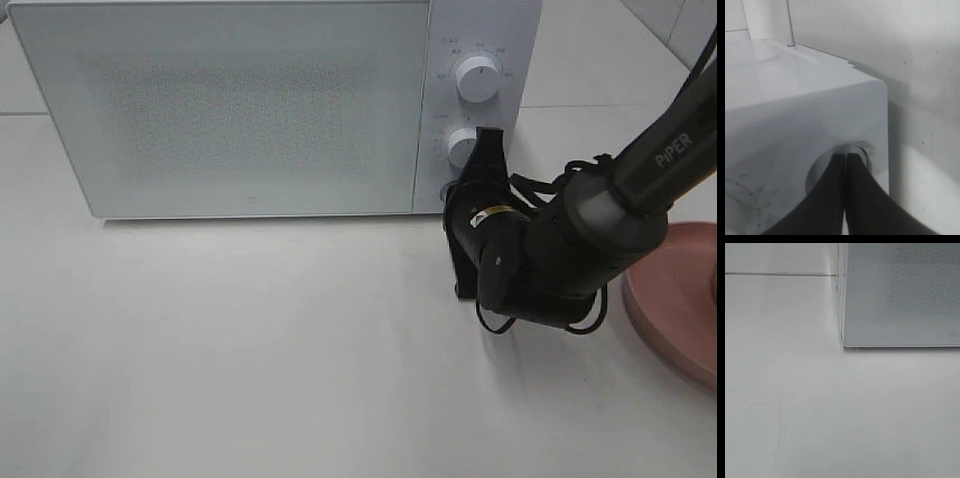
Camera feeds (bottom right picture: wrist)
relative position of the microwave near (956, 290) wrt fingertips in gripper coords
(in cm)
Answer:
14.5 cm right, 3.7 cm up, 36.6 cm forward
